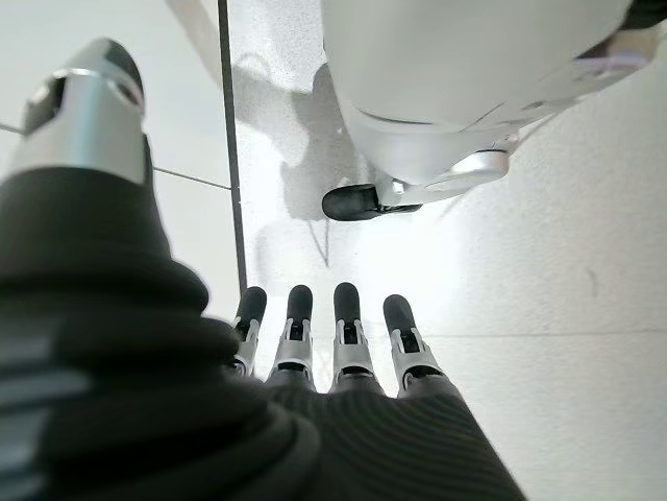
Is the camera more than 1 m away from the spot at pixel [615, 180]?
no
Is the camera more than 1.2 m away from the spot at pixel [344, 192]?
no
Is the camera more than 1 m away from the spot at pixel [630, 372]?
no
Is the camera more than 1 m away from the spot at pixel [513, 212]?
no
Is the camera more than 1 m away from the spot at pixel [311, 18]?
no
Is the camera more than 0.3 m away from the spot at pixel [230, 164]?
yes
